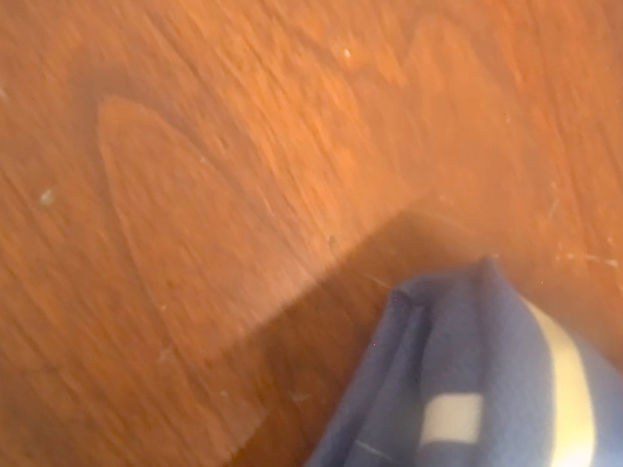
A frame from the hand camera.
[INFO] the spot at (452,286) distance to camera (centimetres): 10
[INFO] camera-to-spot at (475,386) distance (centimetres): 9
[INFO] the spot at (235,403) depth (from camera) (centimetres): 10
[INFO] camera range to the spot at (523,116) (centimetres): 11
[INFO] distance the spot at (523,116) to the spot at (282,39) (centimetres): 6
